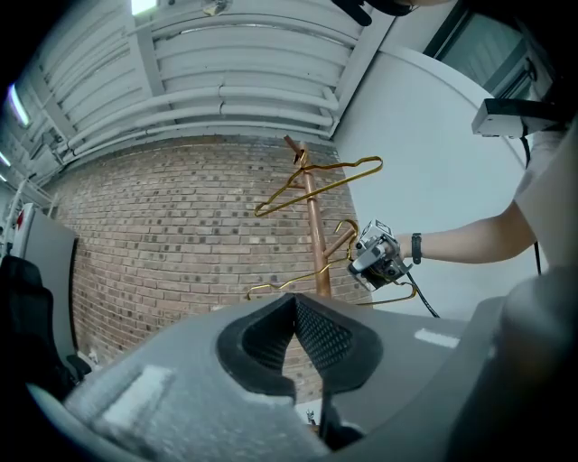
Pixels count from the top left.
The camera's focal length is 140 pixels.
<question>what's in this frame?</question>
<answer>A wrist-camera view of dark gripper jaws in front of a wooden coat stand with gold hangers, with a person's arm reaching in beside it and a brick wall behind.</answer>
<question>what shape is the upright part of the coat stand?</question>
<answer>Long, straight pole</answer>
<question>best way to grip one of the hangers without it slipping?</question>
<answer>Pinch the thin frame firmly</answer>
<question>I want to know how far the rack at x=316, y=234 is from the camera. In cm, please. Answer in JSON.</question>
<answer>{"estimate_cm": 32.4}</answer>
